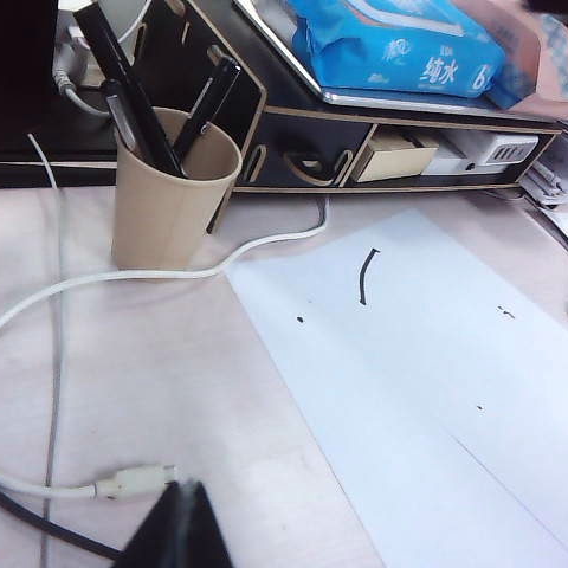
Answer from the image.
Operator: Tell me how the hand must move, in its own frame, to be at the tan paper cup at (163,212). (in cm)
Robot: Left: 3.8 cm / down: 3.4 cm / forward: 22.8 cm
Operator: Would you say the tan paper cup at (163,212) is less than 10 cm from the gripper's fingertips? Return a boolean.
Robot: False
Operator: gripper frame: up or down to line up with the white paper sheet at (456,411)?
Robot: Down
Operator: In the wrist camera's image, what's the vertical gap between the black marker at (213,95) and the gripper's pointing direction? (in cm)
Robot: Up: 2.2 cm
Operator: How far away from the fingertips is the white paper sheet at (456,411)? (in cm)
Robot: ~31.9 cm
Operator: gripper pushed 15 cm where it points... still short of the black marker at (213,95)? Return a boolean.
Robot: True
